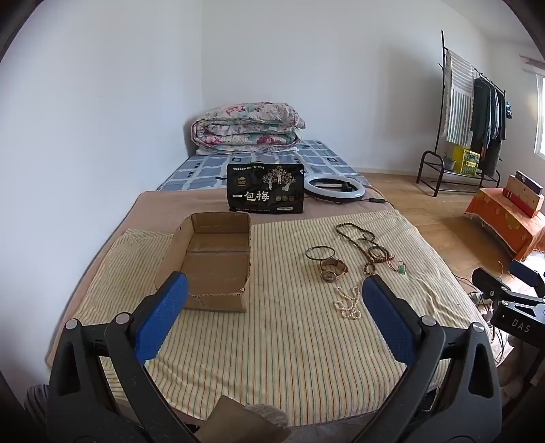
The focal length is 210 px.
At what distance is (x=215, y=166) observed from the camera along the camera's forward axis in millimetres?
1090

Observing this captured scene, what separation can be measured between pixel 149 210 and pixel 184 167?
0.539 meters

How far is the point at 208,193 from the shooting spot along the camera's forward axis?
76.4cm

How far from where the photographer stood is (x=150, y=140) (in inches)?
30.82

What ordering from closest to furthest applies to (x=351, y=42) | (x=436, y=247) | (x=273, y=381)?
(x=273, y=381) → (x=436, y=247) → (x=351, y=42)

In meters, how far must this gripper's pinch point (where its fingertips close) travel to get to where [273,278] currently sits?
0.307

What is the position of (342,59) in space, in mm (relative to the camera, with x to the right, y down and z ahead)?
(609, -1370, 1409)

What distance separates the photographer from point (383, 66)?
141.5cm

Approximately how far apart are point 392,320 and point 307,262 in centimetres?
39.7

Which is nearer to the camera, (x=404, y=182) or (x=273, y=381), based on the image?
(x=273, y=381)

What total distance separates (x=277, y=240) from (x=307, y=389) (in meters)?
0.365

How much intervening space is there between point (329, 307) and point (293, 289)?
0.263ft

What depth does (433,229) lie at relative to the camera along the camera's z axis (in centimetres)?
111.3

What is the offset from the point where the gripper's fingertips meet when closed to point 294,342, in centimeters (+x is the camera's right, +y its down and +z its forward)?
(3.5, 17.6, 16.9)

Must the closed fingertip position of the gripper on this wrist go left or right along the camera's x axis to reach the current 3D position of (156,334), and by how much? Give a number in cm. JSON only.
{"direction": "left", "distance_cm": 4.9}

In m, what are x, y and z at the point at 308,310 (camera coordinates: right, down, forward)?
(0.065, 0.175, 0.354)

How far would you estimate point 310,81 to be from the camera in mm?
1520

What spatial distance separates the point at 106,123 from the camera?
1.519ft

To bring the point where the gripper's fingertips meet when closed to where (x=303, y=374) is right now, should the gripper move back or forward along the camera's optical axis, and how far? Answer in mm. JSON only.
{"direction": "forward", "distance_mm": 118}

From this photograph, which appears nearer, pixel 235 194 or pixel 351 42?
pixel 235 194

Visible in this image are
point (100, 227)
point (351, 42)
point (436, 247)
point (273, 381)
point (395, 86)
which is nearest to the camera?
point (273, 381)

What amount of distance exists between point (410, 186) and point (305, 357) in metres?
1.985

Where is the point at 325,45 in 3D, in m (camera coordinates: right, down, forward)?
(0.450, -1.471, 1.338)

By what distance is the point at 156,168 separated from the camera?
868mm

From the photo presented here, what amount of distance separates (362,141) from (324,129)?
418 millimetres

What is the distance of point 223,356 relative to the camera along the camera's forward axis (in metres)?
0.273

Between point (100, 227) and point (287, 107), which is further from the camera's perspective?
point (287, 107)
